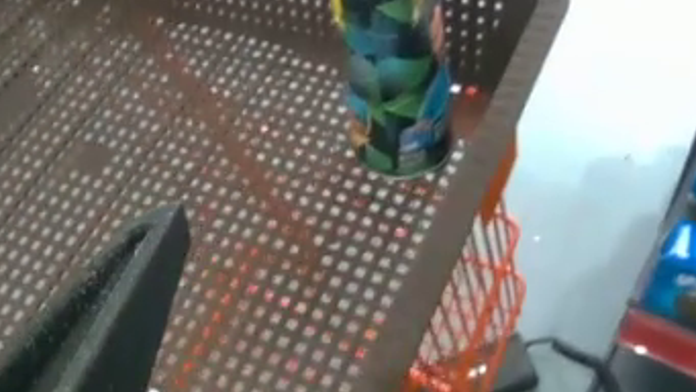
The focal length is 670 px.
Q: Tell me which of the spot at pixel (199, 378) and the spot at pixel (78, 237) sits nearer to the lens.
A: the spot at pixel (199, 378)
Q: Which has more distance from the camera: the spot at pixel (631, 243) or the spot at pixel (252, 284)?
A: the spot at pixel (631, 243)
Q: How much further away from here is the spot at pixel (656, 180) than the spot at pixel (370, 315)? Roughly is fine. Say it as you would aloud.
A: ninety centimetres
